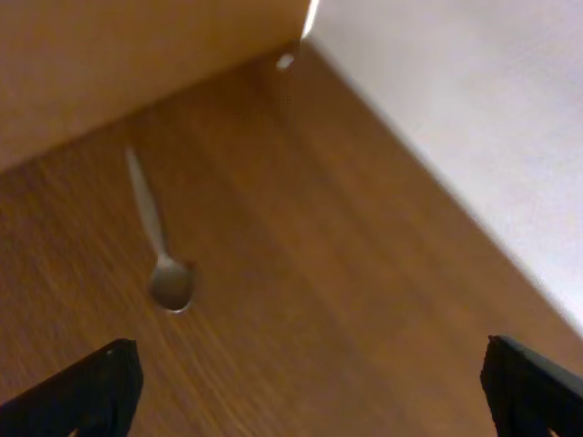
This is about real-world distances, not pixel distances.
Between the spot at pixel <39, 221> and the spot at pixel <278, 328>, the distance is 17.5 centimetres.
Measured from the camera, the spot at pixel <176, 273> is 27.0 centimetres away.
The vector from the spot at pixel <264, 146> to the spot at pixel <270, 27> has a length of 10.6 centimetres.
